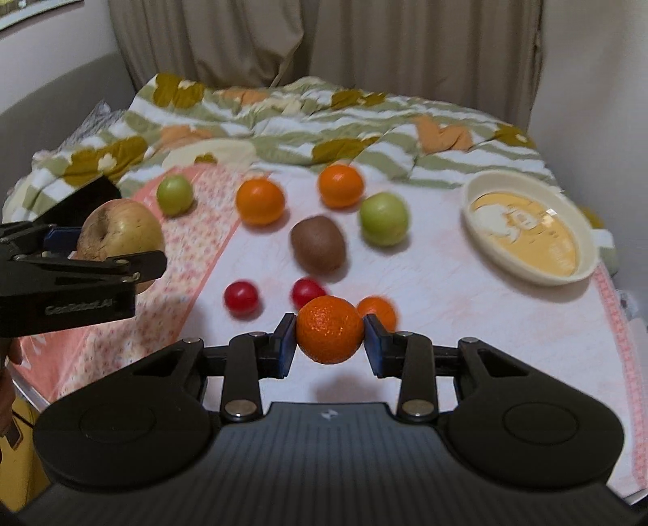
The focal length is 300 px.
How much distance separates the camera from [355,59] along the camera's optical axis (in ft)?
4.083

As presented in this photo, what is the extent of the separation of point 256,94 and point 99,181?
27.87 inches

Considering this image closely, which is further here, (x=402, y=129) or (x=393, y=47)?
(x=393, y=47)

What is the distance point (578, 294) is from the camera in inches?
10.08

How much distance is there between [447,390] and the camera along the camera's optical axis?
0.198 meters

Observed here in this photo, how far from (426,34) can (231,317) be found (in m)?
1.395

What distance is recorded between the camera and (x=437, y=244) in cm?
31.7

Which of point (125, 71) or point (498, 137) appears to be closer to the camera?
point (498, 137)

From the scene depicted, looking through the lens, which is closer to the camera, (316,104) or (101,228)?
(101,228)

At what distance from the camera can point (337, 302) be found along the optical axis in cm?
13.7

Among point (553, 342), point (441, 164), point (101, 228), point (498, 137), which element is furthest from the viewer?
point (498, 137)

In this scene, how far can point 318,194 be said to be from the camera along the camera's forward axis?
15.01 inches

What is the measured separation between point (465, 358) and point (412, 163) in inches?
30.26

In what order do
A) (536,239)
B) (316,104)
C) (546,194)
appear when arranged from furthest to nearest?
(316,104), (546,194), (536,239)

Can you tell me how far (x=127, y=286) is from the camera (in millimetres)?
112

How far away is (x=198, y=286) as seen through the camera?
0.281 metres

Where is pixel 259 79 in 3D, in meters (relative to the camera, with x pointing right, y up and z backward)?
(-0.332, 0.826, -1.284)

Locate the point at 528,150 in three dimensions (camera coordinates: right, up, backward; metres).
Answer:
(0.696, 0.342, -0.847)

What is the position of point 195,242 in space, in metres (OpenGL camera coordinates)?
(-0.151, 0.007, -0.325)

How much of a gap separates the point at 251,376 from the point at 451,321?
222 millimetres

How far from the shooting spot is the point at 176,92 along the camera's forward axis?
0.952 metres

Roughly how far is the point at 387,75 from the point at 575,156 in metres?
0.919

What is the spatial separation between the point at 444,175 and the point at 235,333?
706 millimetres
